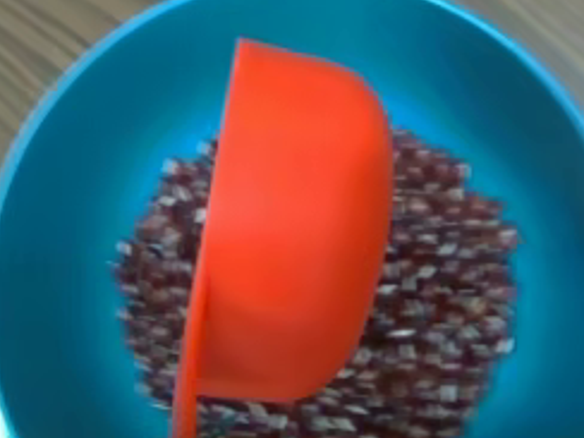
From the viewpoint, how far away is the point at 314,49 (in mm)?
238

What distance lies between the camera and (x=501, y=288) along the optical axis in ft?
0.779

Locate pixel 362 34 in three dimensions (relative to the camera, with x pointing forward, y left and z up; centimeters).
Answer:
(22.7, -2.0, 5.3)

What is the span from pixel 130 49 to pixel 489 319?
131 mm

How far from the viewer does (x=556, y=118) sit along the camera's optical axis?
19.7 centimetres

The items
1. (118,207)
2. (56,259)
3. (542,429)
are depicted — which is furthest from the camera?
(118,207)

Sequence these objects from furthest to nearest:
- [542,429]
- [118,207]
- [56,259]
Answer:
[118,207], [56,259], [542,429]

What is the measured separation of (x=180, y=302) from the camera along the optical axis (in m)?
0.249

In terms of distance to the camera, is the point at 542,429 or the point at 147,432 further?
the point at 147,432

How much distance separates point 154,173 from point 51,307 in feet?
0.190

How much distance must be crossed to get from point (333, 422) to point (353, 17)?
0.119 m

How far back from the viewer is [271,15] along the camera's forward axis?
22.2cm

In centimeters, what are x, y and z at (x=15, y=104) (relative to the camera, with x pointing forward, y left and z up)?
(32.5, 12.0, 5.0)

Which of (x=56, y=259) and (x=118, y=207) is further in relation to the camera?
(x=118, y=207)

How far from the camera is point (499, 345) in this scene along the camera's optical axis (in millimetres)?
236

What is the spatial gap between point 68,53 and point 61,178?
119 millimetres

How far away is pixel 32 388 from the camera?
213 millimetres

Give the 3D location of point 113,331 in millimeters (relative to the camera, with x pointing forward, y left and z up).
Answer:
(247, 58, -36)

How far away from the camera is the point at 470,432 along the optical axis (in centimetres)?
23.5

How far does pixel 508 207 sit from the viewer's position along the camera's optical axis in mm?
241

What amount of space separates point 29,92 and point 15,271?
13.4 centimetres

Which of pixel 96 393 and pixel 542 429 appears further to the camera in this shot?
pixel 96 393
